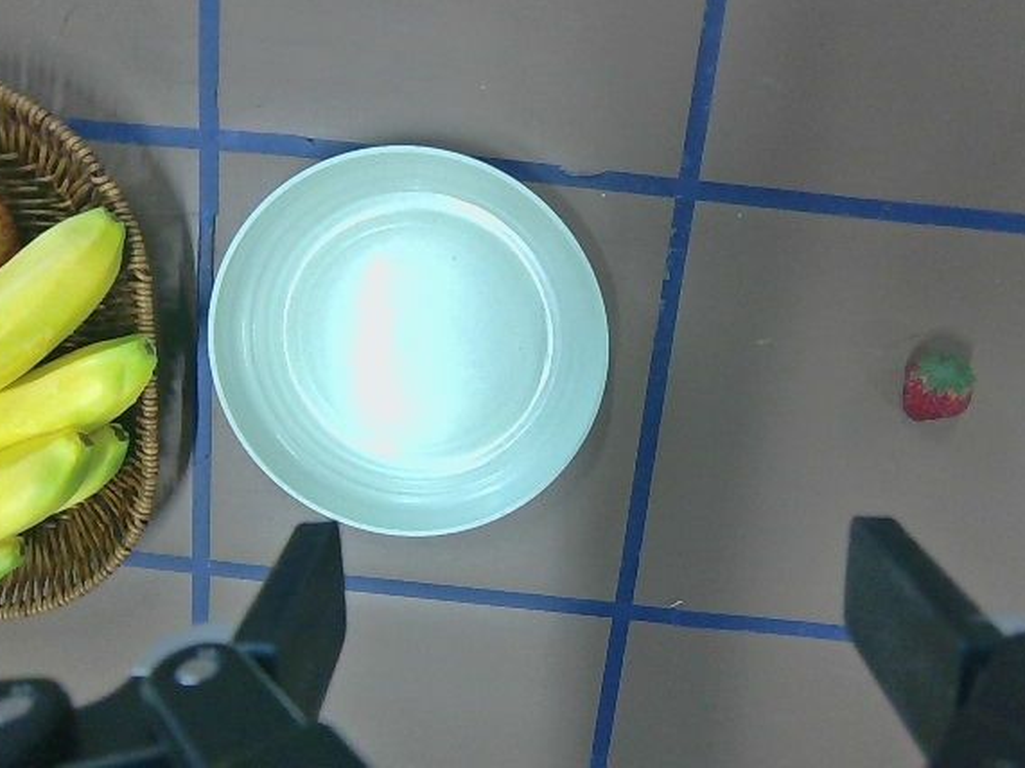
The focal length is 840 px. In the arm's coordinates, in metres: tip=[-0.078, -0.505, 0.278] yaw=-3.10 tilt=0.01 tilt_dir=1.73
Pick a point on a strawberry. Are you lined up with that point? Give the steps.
Strawberry: at (939, 381)
Spot straight below the gripper: (567, 299)
Offset right in the image ≈ 0.181 m
Offset up in the image ≈ -0.042 m
Image right, in the arm's axes = (cos(yaw), sin(yaw)) = (cos(-3.10), sin(-3.10)) = (-0.999, -0.042)
Image up, in the arm's axes = (-sin(yaw), cos(yaw)) = (0.042, -0.999)
Move = offset right × image right + offset up × image up = 0.181 × (-0.999, -0.042) + (-0.042) × (0.042, -0.999) = (-0.183, 0.034) m
Goal = tip + move = (-0.078, -0.505) + (-0.183, 0.034) = (-0.261, -0.471) m
Distance to move = √((-0.183)² + 0.034²) = 0.186 m
Lined up (within 0.02 m)? 0.186 ≥ 0.02, so no
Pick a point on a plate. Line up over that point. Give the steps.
Plate: at (408, 338)
Spot straight below the gripper: (567, 299)
Offset right in the image ≈ -0.082 m
Offset up in the image ≈ -0.020 m
Image right, in the arm's axes = (cos(yaw), sin(yaw)) = (cos(-3.10), sin(-3.10)) = (-0.999, -0.042)
Image up, in the arm's axes = (-sin(yaw), cos(yaw)) = (0.042, -0.999)
Move = offset right × image right + offset up × image up = -0.082 × (-0.999, -0.042) + (-0.020) × (0.042, -0.999) = (0.081, 0.023) m
Goal = tip + move = (-0.078, -0.505) + (0.081, 0.023) = (0.003, -0.482) m
Distance to move = √(0.081² + 0.023²) = 0.084 m
Already lined up (within 0.02 m)? 0.084 ≥ 0.02, so no
